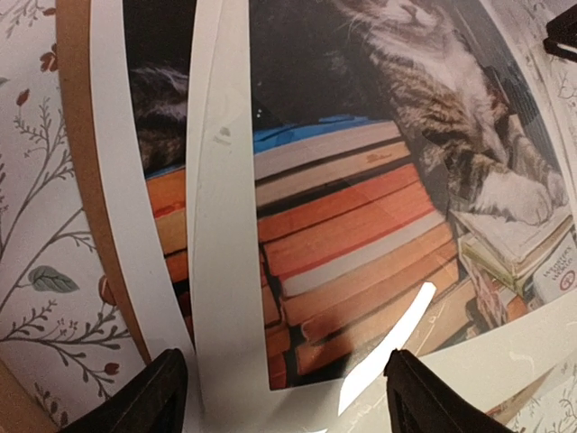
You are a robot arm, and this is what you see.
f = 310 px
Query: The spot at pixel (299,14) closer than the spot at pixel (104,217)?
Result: No.
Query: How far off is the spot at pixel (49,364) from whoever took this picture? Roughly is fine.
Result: Approximately 8 cm.
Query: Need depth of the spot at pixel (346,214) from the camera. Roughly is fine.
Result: Approximately 12 cm.
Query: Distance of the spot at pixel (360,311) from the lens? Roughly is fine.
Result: Approximately 11 cm.
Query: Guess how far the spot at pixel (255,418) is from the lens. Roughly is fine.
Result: Approximately 10 cm.
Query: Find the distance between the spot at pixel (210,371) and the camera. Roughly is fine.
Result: Approximately 10 cm.
